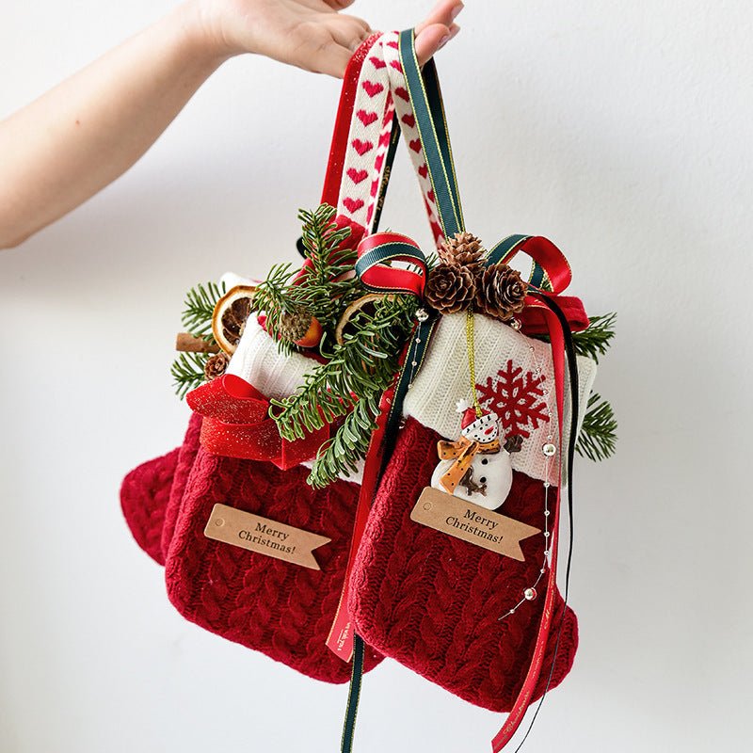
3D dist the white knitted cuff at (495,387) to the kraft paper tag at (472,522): 0.085 m
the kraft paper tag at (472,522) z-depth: 0.734 m
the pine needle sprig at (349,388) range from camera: 0.726 m
